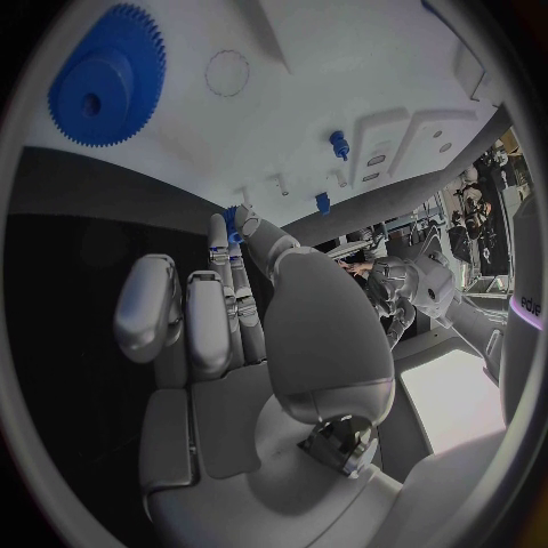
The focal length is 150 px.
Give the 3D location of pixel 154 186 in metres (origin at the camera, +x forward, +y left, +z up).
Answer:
(0.110, 0.106, 0.064)

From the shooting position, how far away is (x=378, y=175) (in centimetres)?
16.4

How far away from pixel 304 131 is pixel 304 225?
264mm

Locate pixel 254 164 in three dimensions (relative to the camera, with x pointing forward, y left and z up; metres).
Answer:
(0.126, 0.014, 0.079)

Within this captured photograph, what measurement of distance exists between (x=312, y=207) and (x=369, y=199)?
151 millimetres

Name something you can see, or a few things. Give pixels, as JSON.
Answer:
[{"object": "gear", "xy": [110, 74]}]

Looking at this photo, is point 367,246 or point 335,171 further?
point 367,246

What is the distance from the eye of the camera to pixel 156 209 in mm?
140

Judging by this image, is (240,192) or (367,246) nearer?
(240,192)

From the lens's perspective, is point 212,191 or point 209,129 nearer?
point 209,129

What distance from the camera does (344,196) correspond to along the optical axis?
9.33 inches

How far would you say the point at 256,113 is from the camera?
80mm

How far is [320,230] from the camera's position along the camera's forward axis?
43.6 centimetres

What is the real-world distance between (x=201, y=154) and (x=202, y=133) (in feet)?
0.058

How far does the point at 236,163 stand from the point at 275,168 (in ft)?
0.132

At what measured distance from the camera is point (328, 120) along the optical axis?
9.3 centimetres

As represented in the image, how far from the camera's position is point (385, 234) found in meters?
1.059

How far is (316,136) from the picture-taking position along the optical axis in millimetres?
108
